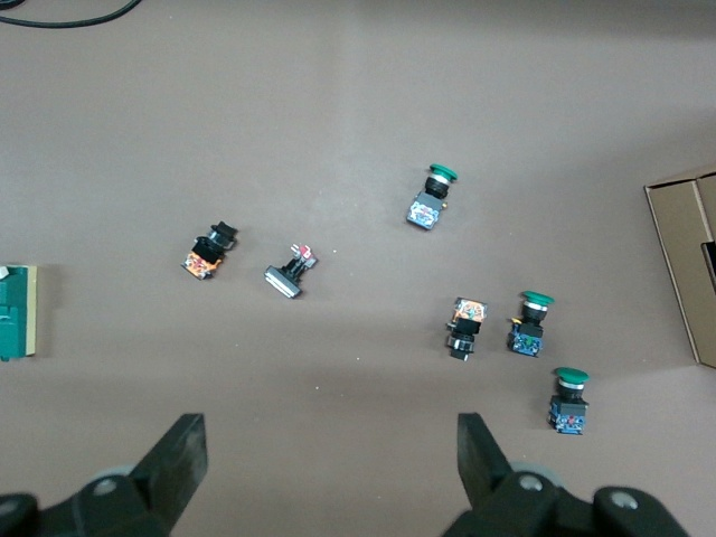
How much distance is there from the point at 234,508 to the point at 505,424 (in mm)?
383

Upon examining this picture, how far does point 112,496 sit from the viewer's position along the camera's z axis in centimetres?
10.3

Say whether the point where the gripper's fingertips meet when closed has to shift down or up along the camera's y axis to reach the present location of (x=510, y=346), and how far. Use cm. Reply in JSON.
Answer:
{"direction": "down", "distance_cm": 4.0}

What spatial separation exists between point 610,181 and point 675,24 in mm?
214

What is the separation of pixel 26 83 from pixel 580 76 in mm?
729

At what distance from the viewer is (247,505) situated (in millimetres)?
584

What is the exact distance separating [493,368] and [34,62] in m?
0.733

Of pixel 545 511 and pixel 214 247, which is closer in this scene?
pixel 545 511

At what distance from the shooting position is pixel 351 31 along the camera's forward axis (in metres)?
0.559

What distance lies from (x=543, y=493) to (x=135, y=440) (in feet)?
2.047

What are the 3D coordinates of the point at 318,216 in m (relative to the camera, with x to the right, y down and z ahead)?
(-0.056, -0.070, 0.568)

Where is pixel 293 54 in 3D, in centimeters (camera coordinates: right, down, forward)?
(-8.8, -28.2, 56.2)

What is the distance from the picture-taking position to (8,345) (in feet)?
1.820

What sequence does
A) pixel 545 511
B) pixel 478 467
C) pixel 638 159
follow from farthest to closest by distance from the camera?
pixel 638 159 > pixel 478 467 > pixel 545 511

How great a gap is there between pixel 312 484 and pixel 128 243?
0.409 m

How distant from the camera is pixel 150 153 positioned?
57.1 centimetres

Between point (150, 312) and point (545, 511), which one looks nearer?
point (545, 511)

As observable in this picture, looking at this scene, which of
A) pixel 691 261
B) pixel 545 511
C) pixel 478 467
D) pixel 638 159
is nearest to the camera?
pixel 545 511

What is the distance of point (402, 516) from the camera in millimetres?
579

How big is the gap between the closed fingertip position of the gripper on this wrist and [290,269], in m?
0.402

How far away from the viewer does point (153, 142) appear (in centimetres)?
57.1

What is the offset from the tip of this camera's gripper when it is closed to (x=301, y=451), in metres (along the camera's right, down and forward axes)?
(-0.069, 0.184, 0.416)

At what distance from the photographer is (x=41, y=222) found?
0.578 metres

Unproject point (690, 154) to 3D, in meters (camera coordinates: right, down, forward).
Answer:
(0.425, -0.149, 0.552)

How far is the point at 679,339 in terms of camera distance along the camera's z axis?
56.1cm

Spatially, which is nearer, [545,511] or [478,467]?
[545,511]

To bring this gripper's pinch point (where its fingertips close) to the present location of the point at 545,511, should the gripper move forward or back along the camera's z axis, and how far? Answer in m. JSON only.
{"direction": "back", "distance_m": 0.069}
